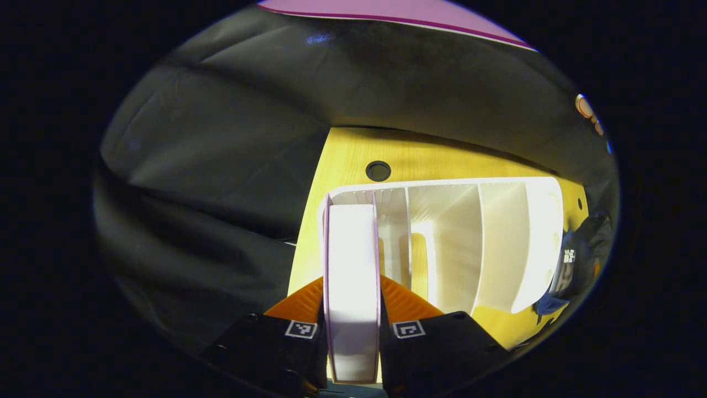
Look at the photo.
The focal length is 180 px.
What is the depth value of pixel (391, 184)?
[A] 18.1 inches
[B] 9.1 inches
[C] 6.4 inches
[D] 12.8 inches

[C]

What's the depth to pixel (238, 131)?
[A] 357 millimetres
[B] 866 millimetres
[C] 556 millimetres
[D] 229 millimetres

[D]

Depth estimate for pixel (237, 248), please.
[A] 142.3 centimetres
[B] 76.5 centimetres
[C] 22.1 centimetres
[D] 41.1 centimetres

[D]

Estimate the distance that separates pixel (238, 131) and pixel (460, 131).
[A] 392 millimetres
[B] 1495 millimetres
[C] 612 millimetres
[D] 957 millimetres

[A]

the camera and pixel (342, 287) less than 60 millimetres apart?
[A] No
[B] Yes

[A]

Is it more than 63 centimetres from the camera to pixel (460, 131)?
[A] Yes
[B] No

[B]

